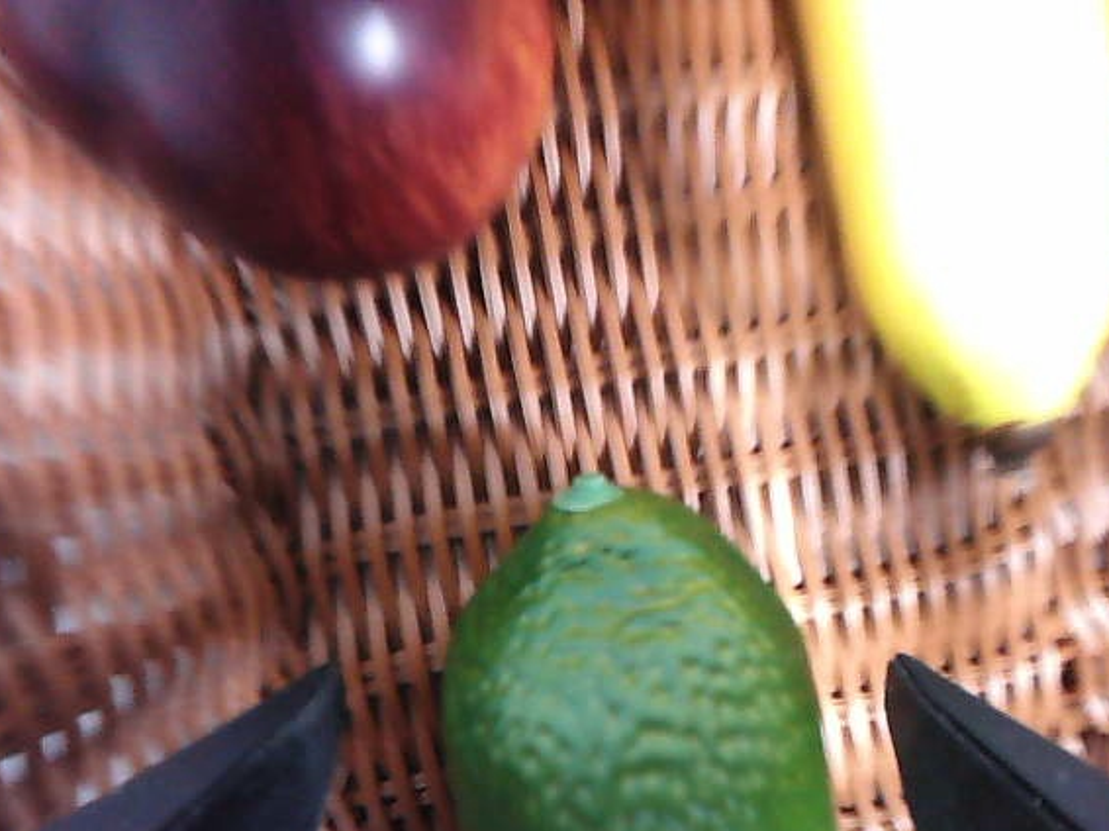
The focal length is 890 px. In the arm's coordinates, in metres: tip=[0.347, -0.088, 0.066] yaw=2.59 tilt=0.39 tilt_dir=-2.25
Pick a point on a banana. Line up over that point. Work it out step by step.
Banana: at (976, 122)
Where the gripper would land: (625, 685)
Error right in the image: about 0.050 m
Error up in the image: about 0.078 m
Image right, in the arm's axes = (cos(yaw), sin(yaw)) = (cos(2.59), sin(2.59)) = (-0.852, 0.524)
Image up, in the arm's axes = (-sin(yaw), cos(yaw)) = (-0.524, -0.852)
Move = error right * image right + error up * image up = 0.050 * (-0.852, 0.524) + 0.078 * (-0.524, -0.852) = (-0.083, -0.040) m
New position = tip + move = (0.347, -0.088) + (-0.083, -0.040) = (0.264, -0.128) m
Length of the move = sqrt((-0.083)^2 + (-0.040)^2) = 0.092 m
Lined up to begin with (within 0.02 m)? 0.092 >= 0.02, so no
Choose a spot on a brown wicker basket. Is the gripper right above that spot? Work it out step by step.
Brown wicker basket: at (253, 475)
Where the gripper would land: (625, 685)
Error right in the image: about -0.061 m
Error up in the image: about 0.031 m
Image right, in the arm's axes = (cos(yaw), sin(yaw)) = (cos(2.59), sin(2.59)) = (-0.852, 0.524)
Image up, in the arm's axes = (-sin(yaw), cos(yaw)) = (-0.524, -0.852)
Move = error right * image right + error up * image up = -0.061 * (-0.852, 0.524) + 0.031 * (-0.524, -0.852) = (0.036, -0.058) m
New position = tip + move = (0.347, -0.088) + (0.036, -0.058) = (0.383, -0.146) m
Length of the move = sqrt(0.036^2 + (-0.058)^2) = 0.068 m
Lined up (within 0.02 m)? 0.068 >= 0.02, so no
